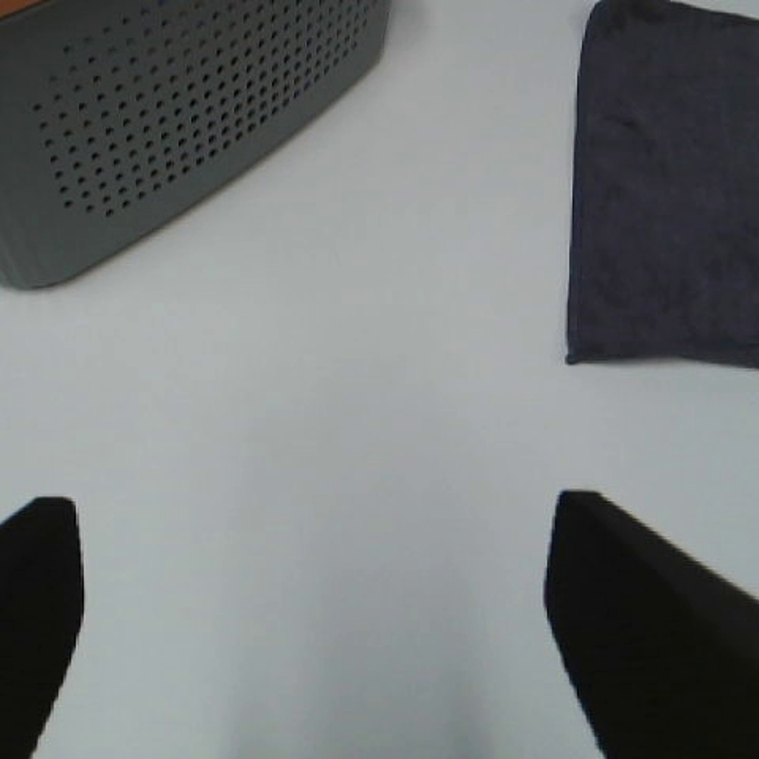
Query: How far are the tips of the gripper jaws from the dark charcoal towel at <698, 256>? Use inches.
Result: 16.8 in
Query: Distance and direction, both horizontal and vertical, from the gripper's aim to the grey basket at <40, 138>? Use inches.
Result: Left by 4.8 in and up by 1.3 in
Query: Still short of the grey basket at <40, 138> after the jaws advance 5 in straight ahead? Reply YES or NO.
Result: YES
